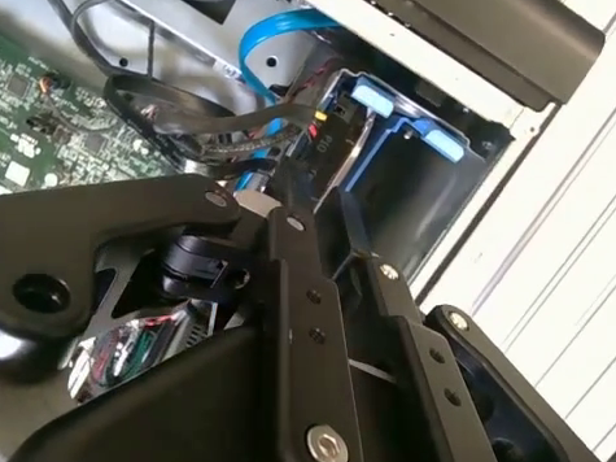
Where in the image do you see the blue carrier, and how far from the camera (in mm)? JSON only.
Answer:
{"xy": [400, 131], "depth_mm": 235}

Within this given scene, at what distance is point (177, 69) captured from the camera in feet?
1.094

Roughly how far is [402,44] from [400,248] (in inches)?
3.88

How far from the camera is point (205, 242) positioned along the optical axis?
0.343ft

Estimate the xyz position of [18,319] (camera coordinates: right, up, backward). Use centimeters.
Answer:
(-3.6, -1.1, -6.3)

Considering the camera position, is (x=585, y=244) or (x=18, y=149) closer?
(x=18, y=149)

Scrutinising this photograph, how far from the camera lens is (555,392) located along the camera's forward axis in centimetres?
39.9

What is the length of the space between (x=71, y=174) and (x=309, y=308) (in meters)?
0.303

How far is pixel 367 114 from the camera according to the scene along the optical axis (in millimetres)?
206

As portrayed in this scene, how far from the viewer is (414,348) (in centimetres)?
9.5

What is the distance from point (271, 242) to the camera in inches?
4.36

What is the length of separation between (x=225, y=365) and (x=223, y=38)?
203mm

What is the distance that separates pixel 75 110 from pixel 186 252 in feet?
0.905

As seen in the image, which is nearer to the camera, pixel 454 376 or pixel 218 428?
pixel 218 428

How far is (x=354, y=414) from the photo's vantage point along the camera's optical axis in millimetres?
73

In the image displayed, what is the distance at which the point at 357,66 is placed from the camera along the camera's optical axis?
0.659 ft

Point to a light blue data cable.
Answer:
[271,34]

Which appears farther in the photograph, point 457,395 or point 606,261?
point 606,261

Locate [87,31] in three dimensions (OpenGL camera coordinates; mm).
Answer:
(-146, 131, -330)
